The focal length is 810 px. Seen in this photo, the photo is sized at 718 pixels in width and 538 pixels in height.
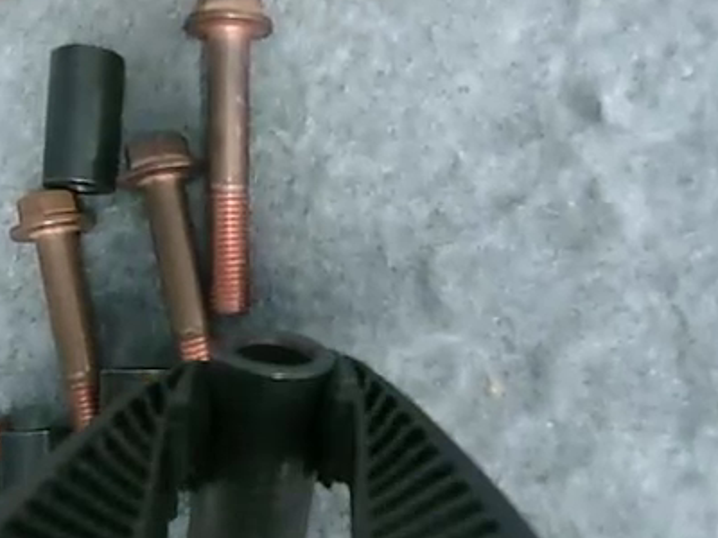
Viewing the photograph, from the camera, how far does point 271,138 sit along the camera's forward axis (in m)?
0.188

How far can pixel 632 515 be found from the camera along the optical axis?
6.14 inches

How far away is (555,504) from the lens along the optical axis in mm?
160

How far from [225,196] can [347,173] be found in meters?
0.028

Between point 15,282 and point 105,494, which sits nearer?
point 105,494

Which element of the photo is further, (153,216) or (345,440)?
(153,216)

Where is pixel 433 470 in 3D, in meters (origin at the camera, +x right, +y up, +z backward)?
(0.009, -0.025, -0.101)

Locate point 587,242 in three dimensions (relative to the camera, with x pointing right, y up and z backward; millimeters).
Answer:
(45, 5, -163)

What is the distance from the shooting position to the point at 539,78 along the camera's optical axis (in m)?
0.169

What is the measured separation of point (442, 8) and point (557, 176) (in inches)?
1.79

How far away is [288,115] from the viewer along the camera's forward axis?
187 millimetres

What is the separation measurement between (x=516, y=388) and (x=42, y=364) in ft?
0.387

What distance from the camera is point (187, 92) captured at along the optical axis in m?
0.196

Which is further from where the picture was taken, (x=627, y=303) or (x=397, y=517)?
(x=627, y=303)

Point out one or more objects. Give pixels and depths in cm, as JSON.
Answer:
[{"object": "black sleeve", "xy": [248, 501], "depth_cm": 12.8}]

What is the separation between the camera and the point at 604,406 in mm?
159

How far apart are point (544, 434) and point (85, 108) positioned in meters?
0.126

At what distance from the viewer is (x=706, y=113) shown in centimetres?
15.8
